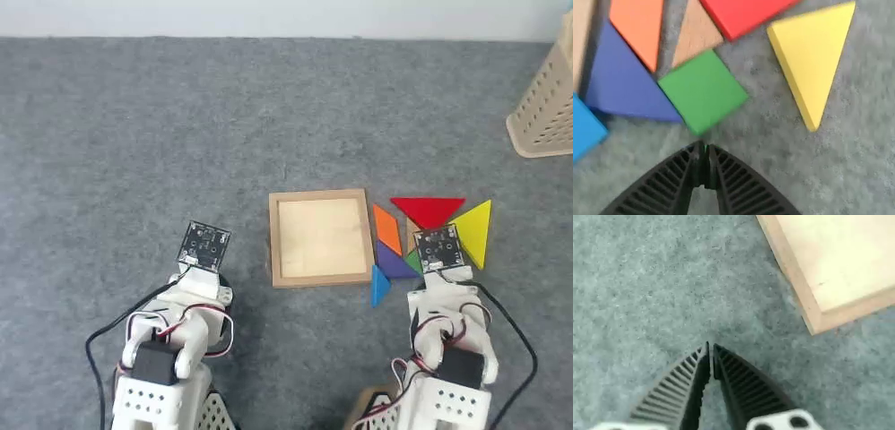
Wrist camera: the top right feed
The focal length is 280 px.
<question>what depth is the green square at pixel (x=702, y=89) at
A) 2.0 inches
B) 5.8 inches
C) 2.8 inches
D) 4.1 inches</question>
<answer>B)</answer>
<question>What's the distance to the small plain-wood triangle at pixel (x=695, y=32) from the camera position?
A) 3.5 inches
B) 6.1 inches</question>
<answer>B)</answer>
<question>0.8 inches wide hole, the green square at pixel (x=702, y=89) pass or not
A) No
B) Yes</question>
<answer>A)</answer>
